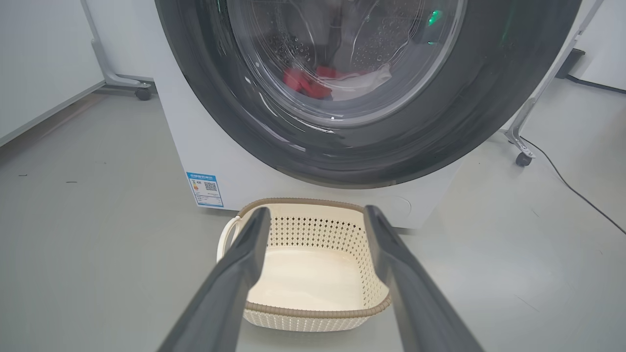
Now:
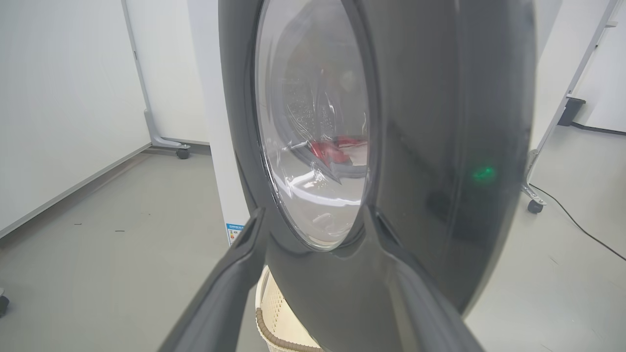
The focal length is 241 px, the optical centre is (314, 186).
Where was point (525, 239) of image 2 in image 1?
[509, 192]
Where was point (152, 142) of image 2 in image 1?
[106, 79]
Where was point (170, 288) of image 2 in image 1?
[129, 243]
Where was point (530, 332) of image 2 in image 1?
[507, 285]
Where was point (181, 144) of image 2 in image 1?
[139, 83]
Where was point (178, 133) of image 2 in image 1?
[135, 69]
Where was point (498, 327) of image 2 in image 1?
[475, 280]
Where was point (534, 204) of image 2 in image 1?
[523, 157]
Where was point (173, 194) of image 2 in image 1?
[132, 140]
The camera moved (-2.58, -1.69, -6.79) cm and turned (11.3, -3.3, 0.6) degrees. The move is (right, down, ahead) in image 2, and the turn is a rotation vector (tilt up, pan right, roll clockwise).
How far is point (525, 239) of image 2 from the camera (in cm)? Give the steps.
Match in image 1: (509, 192)
Lens distortion: too large to triangulate
Depth by eye ≈ 73.1 cm
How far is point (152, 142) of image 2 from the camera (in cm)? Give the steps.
Match in image 1: (106, 79)
Lens distortion: too large to triangulate
Depth by eye ≈ 106.0 cm
